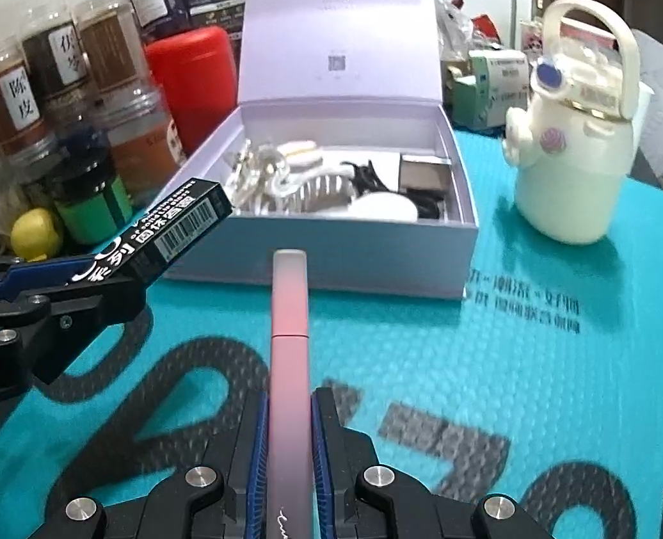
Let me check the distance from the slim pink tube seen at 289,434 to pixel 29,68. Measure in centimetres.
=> That's roughly 41.3cm.
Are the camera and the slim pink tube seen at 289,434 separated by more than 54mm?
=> Yes.
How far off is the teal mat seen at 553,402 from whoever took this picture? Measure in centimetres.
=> Its depth is about 19.1cm.
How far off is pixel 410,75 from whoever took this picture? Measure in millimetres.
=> It's roughly 375mm from the lens.
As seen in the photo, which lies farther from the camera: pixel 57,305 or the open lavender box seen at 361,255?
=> I'd go with the open lavender box seen at 361,255.
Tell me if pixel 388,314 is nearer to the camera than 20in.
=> Yes.
